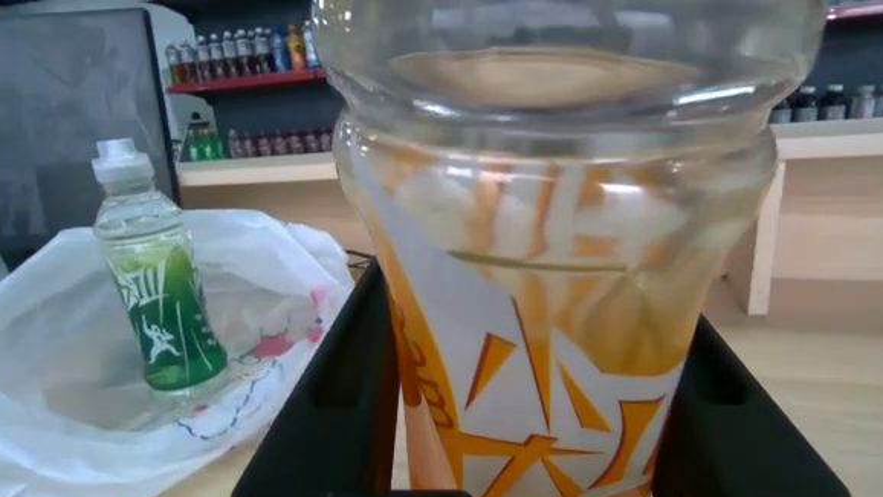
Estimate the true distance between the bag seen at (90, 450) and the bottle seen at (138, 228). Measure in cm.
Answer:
My estimate is 17.2 centimetres.
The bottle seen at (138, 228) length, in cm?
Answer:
around 23.1 centimetres
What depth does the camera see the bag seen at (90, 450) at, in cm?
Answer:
36.9 centimetres or so.
